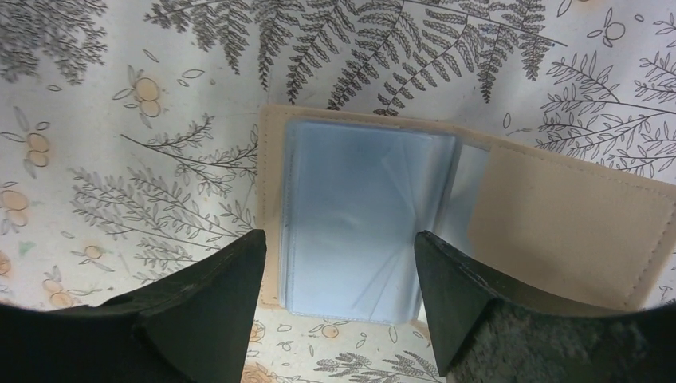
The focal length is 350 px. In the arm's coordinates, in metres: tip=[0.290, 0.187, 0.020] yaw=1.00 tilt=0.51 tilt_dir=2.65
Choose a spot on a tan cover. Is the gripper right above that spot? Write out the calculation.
Tan cover: pixel (573, 230)
Where the gripper would land: (340, 231)
Error right in the image ~ 0.076 m
Error up in the image ~ 0.020 m
Image right, in the arm's axes = (cos(yaw), sin(yaw)) = (cos(1.00), sin(1.00)) = (0.540, 0.841)
Image up, in the arm's axes = (-sin(yaw), cos(yaw)) = (-0.841, 0.540)
Move = error right * image right + error up * image up = 0.076 * (0.540, 0.841) + 0.020 * (-0.841, 0.540) = (0.024, 0.075) m
Goal = tip + move = (0.290, 0.187) + (0.024, 0.075) = (0.314, 0.262) m
Distance to move = sqrt(0.024**2 + 0.075**2) = 0.079 m
Lined up (within 0.02 m)? 0.079 >= 0.02, so no
